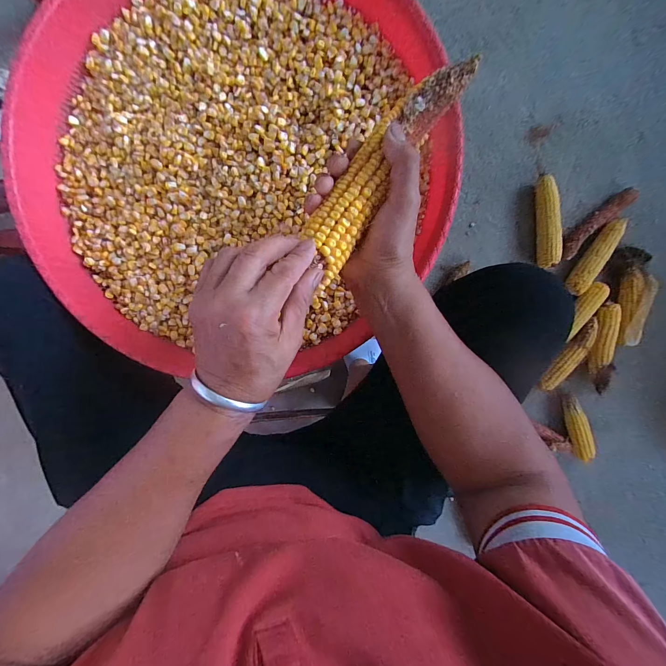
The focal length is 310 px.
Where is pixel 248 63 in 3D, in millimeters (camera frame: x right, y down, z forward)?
(-94, -299, 348)

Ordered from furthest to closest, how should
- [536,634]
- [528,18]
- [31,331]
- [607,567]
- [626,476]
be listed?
1. [626,476]
2. [528,18]
3. [31,331]
4. [607,567]
5. [536,634]

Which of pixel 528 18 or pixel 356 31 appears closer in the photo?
pixel 356 31

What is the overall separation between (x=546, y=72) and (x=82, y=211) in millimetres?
975

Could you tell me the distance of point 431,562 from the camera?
23.3 cm

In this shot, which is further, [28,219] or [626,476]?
[626,476]

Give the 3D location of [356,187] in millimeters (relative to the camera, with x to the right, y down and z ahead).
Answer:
(19, -117, 253)

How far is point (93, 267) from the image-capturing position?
0.365 metres

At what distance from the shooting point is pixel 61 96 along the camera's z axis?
35.4 cm

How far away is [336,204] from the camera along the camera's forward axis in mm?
255

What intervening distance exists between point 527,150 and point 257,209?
2.414ft

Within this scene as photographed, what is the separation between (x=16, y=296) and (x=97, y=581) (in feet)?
0.957

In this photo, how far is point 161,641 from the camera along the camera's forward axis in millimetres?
172

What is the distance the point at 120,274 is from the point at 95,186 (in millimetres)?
102

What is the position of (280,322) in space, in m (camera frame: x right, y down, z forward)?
(-0.040, -0.008, 0.239)

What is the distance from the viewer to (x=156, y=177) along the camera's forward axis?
1.149 feet

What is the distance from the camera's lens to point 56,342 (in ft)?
1.113

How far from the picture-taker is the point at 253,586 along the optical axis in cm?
20.1

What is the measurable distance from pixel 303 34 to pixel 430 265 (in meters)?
0.292

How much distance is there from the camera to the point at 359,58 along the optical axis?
1.128 feet

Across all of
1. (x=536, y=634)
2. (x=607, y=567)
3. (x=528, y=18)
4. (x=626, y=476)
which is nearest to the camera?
(x=536, y=634)

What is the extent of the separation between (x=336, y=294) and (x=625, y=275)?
78.4 centimetres

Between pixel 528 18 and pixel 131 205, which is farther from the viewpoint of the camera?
pixel 528 18
